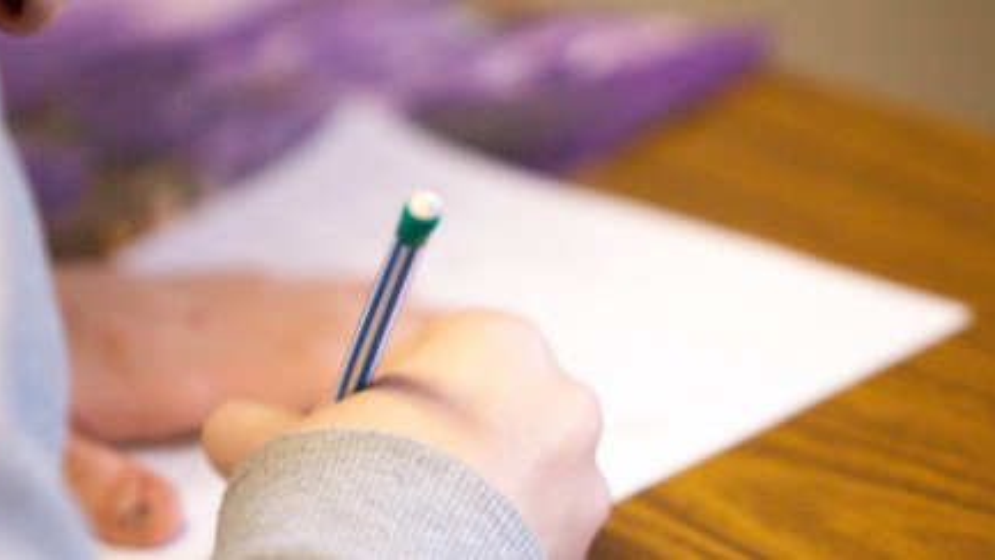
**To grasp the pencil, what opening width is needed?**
0.8cm.

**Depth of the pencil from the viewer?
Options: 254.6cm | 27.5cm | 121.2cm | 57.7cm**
57.7cm

